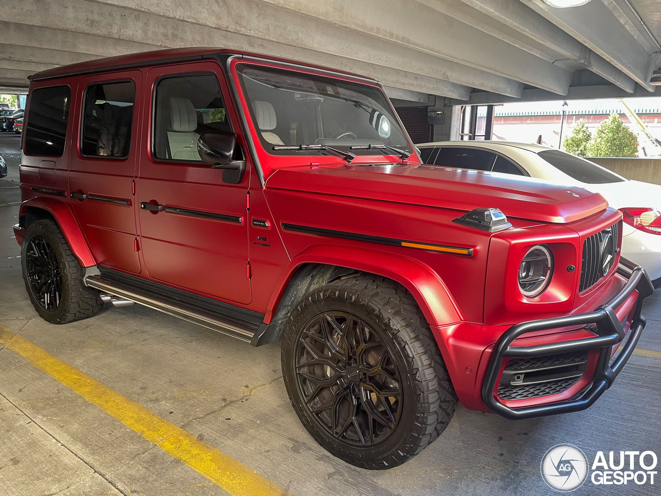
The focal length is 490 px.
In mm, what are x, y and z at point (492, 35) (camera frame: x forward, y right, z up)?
(9273, 3070, 4040)

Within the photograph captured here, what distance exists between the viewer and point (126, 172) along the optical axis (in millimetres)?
3410

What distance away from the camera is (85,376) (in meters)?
3.29

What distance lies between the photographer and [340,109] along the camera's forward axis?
330 cm

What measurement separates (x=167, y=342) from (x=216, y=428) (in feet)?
4.44

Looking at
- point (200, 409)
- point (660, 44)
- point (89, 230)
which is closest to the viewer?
point (200, 409)

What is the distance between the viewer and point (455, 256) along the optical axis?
2.04m

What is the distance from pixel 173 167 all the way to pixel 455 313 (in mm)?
2007

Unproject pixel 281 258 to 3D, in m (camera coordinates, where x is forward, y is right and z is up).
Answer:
(2.65, -0.26, -0.06)

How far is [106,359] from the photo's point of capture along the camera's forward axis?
3.56 m

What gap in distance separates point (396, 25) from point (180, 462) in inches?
305

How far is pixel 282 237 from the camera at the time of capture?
2619mm

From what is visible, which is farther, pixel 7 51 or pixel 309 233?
pixel 7 51

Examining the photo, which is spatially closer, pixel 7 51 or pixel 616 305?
pixel 616 305

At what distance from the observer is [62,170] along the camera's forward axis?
3939 mm

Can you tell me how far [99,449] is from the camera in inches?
98.9

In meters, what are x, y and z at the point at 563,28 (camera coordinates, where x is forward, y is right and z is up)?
(7.46, 3.55, 3.34)

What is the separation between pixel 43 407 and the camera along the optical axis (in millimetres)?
2900

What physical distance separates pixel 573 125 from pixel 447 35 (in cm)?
5000

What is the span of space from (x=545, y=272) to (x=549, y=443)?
44.0 inches

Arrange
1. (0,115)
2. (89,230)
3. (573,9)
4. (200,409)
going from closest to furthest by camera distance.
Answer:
(200,409)
(89,230)
(573,9)
(0,115)

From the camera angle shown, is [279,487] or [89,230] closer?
[279,487]

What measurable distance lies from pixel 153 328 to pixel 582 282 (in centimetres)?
334
